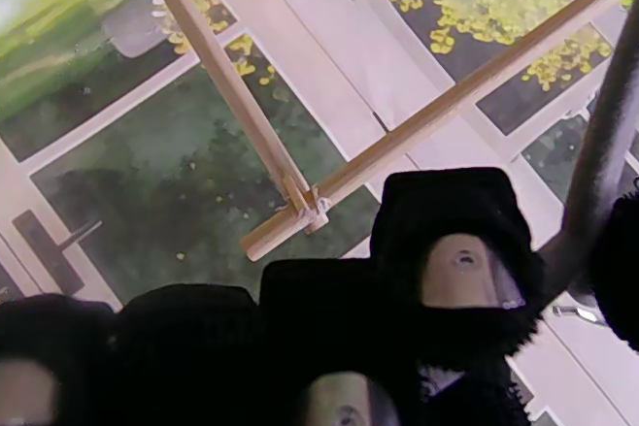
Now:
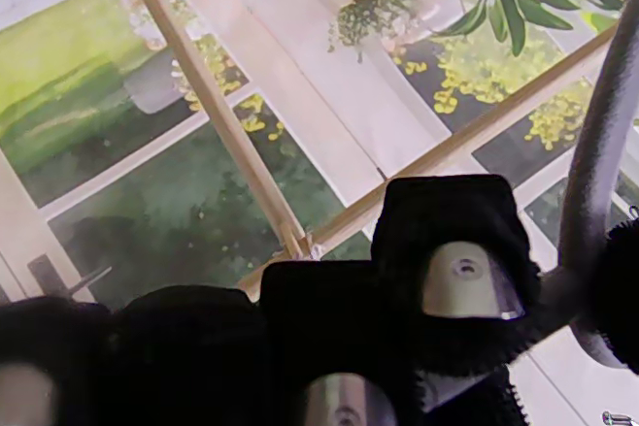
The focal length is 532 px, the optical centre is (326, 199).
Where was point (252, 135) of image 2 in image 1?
[244, 78]
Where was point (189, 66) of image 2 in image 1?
[178, 6]
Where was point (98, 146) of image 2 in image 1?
[78, 94]
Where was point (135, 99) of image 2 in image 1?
[115, 42]
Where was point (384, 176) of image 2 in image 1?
[382, 123]
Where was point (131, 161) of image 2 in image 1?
[115, 109]
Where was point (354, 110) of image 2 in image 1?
[349, 51]
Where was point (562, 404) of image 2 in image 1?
[556, 342]
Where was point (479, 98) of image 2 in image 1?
[476, 37]
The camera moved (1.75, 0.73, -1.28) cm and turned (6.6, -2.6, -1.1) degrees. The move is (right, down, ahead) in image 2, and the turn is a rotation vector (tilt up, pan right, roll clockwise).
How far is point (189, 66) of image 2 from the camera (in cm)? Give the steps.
In image 1: (178, 6)
Lens distortion: small
Without the rotation = (178, 6) rotated by (-6.6, 2.6, 1.1) degrees = (211, 72)
Disparity in x = 211 − 189 = 22 px
Pixels from centre = 211 − 326 = -115 px
Depth = (focal length × move right − pixels from centre × move ahead) / disparity = (532 × 1.75 − (-115) × (-1.28)) / 22 = (931 − 147.2) / 22 = 783.8 / 22 = 35.6 cm
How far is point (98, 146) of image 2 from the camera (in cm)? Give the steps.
In image 1: (78, 94)
Lens distortion: small
Without the rotation = (78, 94) rotated by (-6.6, 2.6, 1.1) degrees = (112, 154)
Disparity in x = 112 − 98 = 14 px
Pixels from centre = 112 − 326 = -214 px
Depth = (focal length × move right − pixels from centre × move ahead) / disparity = (532 × 1.75 − (-214) × (-1.28)) / 14 = (931 − 273.92) / 14 = 657.08 / 14 = 46.9 cm
